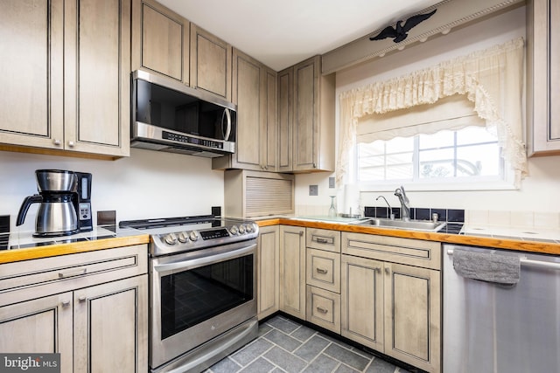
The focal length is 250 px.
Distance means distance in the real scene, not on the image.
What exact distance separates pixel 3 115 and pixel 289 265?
205cm

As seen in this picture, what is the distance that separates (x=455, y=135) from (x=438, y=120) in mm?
184

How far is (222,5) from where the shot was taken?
5.74 ft

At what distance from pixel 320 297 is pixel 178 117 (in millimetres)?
1780

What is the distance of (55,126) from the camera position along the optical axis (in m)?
1.34

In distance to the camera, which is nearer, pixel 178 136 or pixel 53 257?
pixel 53 257

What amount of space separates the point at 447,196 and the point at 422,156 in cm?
40

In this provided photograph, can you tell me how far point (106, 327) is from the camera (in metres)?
1.26

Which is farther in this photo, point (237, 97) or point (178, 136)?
point (237, 97)

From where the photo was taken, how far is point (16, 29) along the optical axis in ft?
4.00

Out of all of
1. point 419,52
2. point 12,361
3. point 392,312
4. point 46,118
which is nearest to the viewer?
point 12,361

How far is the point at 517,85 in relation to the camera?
169 cm

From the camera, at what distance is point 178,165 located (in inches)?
86.3

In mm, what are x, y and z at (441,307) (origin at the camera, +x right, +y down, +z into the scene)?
(952, 712, 1449)

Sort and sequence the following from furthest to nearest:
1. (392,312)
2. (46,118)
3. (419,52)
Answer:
(419,52)
(392,312)
(46,118)

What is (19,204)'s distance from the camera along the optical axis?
1479 mm

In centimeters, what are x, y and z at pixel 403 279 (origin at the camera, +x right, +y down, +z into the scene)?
(79, 59, 157)

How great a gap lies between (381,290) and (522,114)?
60.9 inches

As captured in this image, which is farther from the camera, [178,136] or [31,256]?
[178,136]

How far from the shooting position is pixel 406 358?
1.56 m

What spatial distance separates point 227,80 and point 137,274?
5.48 feet

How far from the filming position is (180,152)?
2105 millimetres

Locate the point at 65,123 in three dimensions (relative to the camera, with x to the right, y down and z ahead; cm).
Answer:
(-120, -35, 137)
